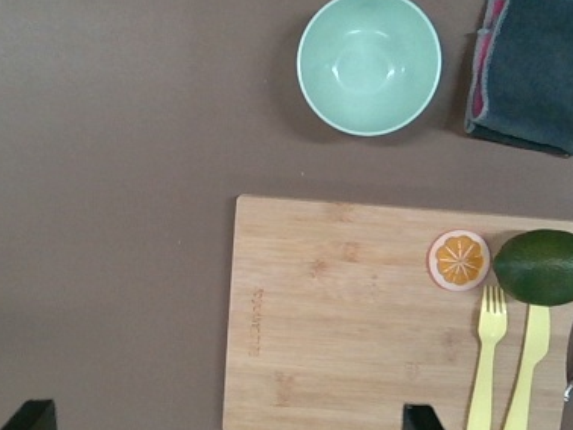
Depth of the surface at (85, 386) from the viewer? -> 59.4 centimetres.
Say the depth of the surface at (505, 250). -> 52.0 centimetres.
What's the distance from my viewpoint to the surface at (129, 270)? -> 57.6 centimetres.
